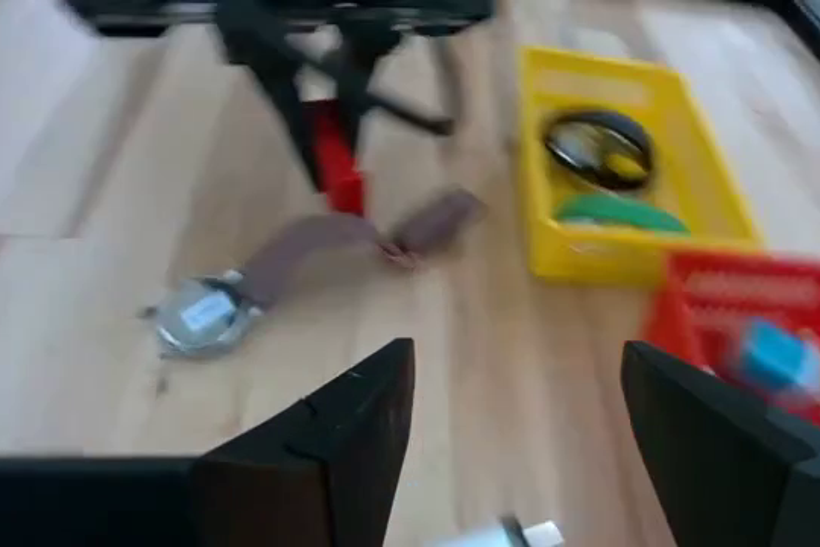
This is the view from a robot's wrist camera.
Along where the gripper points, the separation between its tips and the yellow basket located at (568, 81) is 246mm.
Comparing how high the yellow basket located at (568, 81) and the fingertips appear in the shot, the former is higher.
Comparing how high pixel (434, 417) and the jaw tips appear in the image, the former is lower.
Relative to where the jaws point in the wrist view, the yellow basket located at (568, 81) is 61mm up.
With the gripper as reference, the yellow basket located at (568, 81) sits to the right.
